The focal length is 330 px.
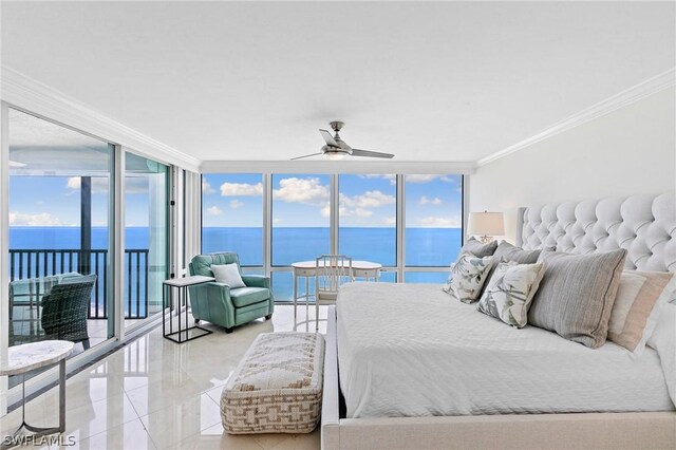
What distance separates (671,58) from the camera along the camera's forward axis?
77.0 inches

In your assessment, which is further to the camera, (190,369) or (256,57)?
(190,369)

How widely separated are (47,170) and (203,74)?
1.74 metres

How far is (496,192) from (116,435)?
15.4 ft

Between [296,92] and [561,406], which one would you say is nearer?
[561,406]

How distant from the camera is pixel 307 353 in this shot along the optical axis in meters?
2.54

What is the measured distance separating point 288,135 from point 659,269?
3.30 meters

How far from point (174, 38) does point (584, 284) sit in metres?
2.63

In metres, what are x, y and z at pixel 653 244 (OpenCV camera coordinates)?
(2.01, 0.12, 2.12)

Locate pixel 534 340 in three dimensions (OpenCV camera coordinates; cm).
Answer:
(110, 65, 185)

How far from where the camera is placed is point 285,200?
18.8ft

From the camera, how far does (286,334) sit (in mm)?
2924

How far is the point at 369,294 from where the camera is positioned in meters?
2.93

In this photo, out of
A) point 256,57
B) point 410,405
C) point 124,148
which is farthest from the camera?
point 124,148

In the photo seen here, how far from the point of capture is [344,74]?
2178 mm

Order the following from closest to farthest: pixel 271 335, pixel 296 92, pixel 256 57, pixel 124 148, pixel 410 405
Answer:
pixel 410 405 → pixel 256 57 → pixel 296 92 → pixel 271 335 → pixel 124 148

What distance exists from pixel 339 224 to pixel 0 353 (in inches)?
168

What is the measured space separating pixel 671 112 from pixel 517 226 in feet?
5.88

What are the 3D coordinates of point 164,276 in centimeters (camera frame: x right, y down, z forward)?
(-247, 73, 471)

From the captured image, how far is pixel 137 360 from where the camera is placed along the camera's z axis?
10.4 feet

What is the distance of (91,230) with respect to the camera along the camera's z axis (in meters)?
3.25

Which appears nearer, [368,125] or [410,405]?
[410,405]

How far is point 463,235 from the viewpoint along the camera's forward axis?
5.64 metres
